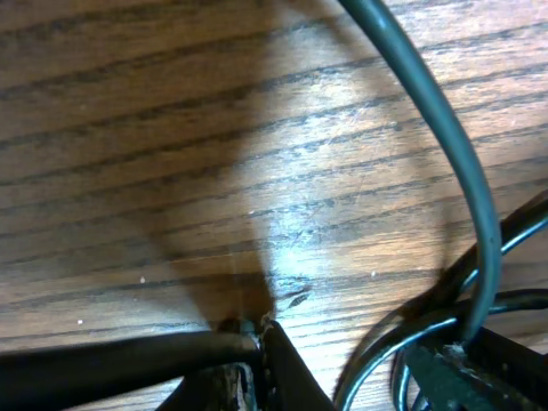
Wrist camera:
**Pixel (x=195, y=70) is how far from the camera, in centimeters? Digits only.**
6.0

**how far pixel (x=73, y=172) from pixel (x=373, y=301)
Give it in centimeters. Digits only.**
7.8

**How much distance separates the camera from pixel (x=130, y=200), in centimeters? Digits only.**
7.0

